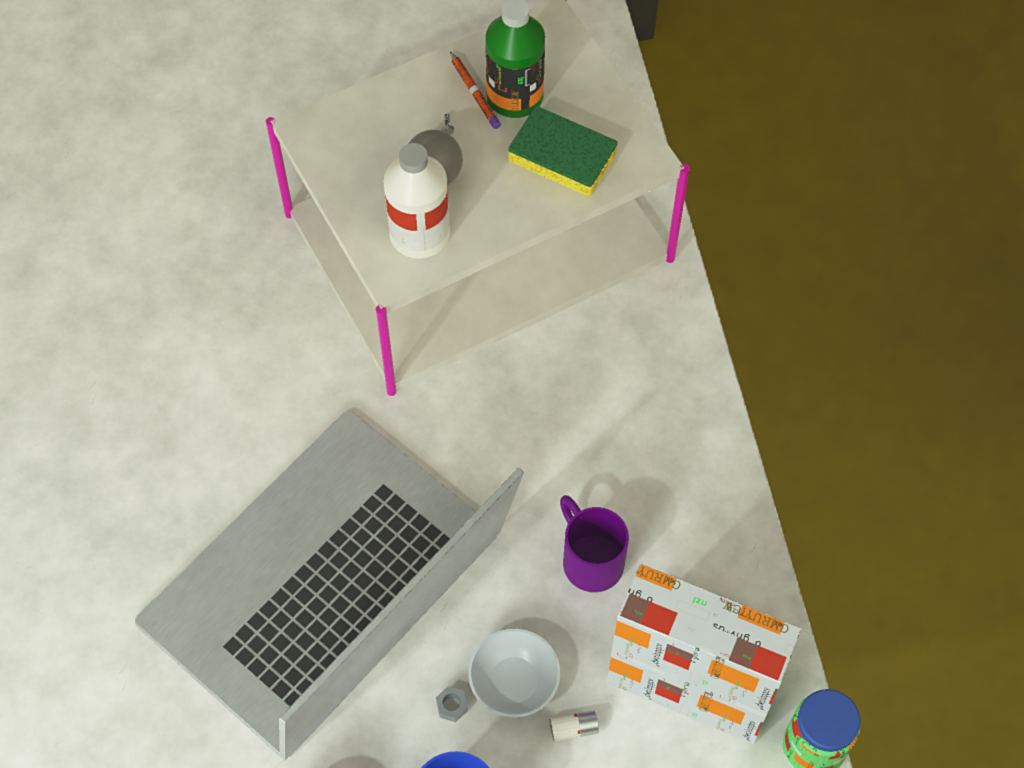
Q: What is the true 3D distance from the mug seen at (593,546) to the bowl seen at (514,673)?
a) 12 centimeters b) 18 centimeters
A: b) 18 centimeters
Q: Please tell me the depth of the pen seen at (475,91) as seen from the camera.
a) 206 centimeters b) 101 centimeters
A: a) 206 centimeters
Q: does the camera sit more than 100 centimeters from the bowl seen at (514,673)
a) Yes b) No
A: a) Yes
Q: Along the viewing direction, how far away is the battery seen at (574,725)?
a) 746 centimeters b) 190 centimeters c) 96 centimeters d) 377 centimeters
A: b) 190 centimeters
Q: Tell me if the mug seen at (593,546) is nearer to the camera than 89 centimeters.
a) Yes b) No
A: b) No
